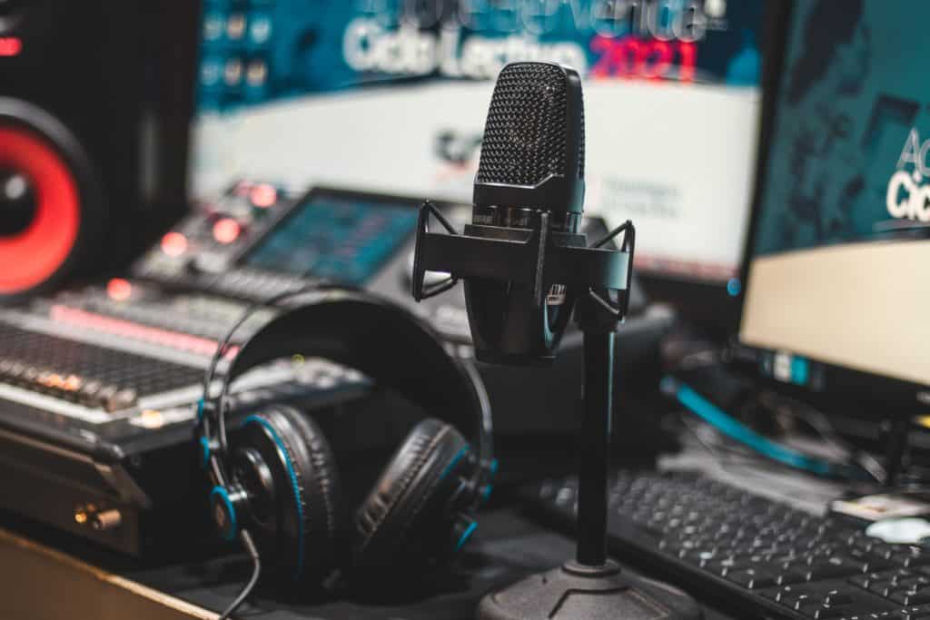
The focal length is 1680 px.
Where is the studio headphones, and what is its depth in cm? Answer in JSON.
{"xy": [303, 461], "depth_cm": 93.3}
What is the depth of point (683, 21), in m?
1.398
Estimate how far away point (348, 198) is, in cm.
142.9
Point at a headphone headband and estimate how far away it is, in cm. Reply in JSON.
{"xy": [363, 351], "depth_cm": 108.6}
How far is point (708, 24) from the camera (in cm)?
138.6
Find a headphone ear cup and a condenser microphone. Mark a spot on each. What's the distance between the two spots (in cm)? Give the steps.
Headphone ear cup: pixel (296, 492), depth ≈ 92.4 cm
Condenser microphone: pixel (527, 224), depth ≈ 86.7 cm
Gap in the image plane ≈ 19.1 cm
Depth gap = 92.4 - 86.7 = 5.7 cm
Straight-line distance = sqrt(gap in the image plane^2 + depth gap^2) = sqrt(19.1^2 + 5.7^2) = 19.9 cm
